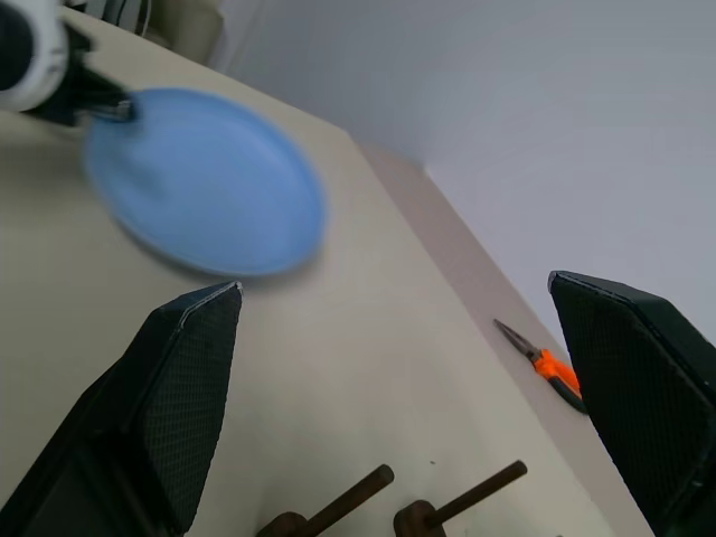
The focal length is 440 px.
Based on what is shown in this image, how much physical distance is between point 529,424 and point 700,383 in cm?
41.2

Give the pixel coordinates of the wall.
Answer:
(470, 90)

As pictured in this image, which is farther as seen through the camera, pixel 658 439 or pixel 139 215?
pixel 139 215

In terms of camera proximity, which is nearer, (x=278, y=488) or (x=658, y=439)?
(x=658, y=439)

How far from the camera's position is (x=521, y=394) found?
46.4 centimetres

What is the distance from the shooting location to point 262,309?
324 mm

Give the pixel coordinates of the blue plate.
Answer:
(207, 180)

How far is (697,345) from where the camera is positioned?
0.07m

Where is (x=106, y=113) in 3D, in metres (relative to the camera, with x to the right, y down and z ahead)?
(-0.171, -0.108, 0.304)

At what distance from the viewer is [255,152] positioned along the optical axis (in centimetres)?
44.5

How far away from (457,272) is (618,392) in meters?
0.53

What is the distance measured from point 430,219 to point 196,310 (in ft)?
2.08

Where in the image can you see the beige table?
[370, 370]

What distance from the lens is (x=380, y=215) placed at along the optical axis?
1.927 feet

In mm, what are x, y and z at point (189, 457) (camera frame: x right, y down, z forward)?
(-26, 30, 71)

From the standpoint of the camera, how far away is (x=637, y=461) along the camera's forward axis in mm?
72

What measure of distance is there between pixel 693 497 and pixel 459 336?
1.380ft

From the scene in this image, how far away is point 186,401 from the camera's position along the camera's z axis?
2.76 inches

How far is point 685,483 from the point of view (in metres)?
0.06

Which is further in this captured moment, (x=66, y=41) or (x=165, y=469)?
(x=66, y=41)
